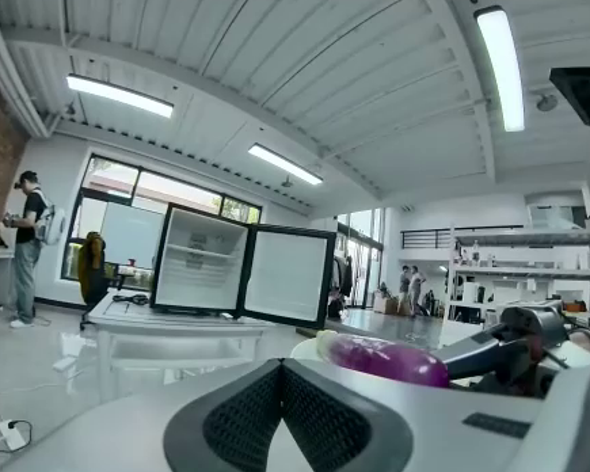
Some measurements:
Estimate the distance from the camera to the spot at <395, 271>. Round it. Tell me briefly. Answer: About 4.8 m.
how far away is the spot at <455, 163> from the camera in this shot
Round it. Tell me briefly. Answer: About 2.6 m from the camera.
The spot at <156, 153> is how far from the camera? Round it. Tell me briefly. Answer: About 3.1 m.
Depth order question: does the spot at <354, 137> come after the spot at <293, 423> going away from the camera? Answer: yes
